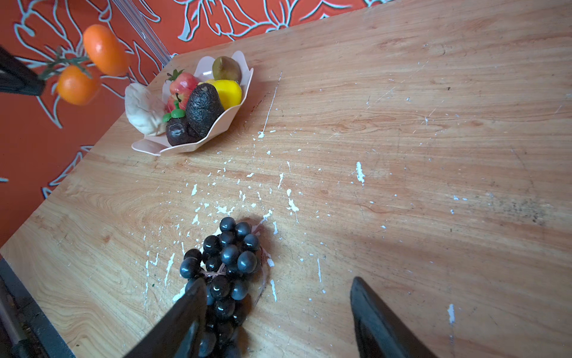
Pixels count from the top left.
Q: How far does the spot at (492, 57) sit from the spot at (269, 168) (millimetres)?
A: That's roughly 332 millimetres.
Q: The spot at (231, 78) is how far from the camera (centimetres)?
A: 37.5 centimetres or so.
